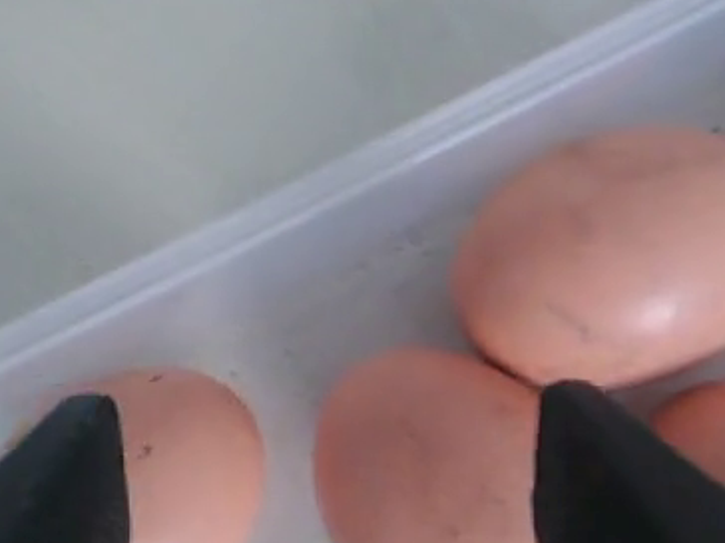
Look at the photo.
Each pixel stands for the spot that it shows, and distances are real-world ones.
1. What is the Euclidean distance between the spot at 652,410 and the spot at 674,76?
Just about 7.4 centimeters.
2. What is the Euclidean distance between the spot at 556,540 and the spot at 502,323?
Just about 4.8 centimeters.
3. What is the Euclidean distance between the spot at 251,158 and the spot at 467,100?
Just about 4.7 centimeters.
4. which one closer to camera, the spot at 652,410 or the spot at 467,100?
Going with the spot at 652,410.
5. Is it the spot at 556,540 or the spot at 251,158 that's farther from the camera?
Probably the spot at 251,158.
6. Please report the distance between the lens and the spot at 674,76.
It's about 20.5 centimeters away.
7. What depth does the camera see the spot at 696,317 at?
It's roughly 15.4 centimeters from the lens.
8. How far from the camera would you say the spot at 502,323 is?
Maybe 16.0 centimeters.
